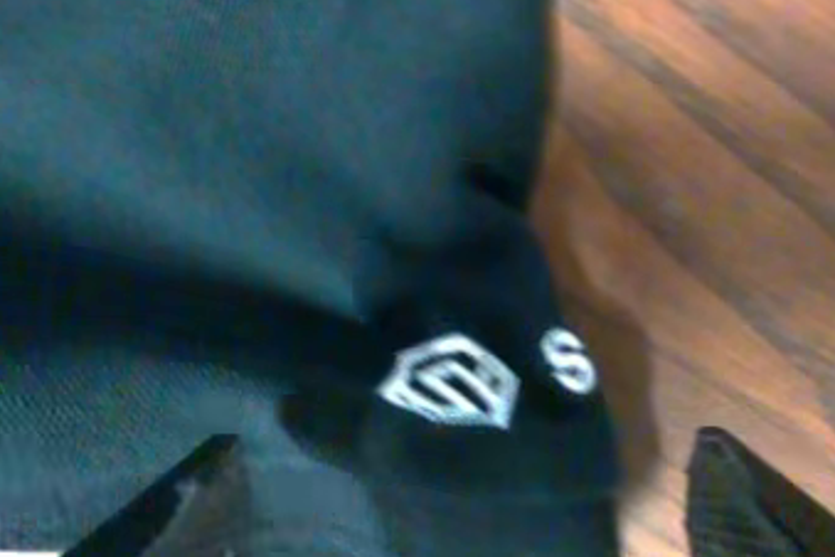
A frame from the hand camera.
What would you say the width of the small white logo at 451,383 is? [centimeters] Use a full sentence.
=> In reality, the small white logo at 451,383 is 1.3 centimeters wide.
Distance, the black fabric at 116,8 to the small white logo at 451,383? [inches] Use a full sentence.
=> The vector from the black fabric at 116,8 to the small white logo at 451,383 has a length of 3.0 inches.
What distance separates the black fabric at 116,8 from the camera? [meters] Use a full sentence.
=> The black fabric at 116,8 sits 0.122 meters from the camera.
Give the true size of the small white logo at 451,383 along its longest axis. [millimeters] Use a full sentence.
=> The object referred to as the small white logo at 451,383 is roughly 19 millimeters long.
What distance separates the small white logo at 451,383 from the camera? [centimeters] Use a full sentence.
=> Seen from the camera, the small white logo at 451,383 lies at a depth of 11.6 centimeters.
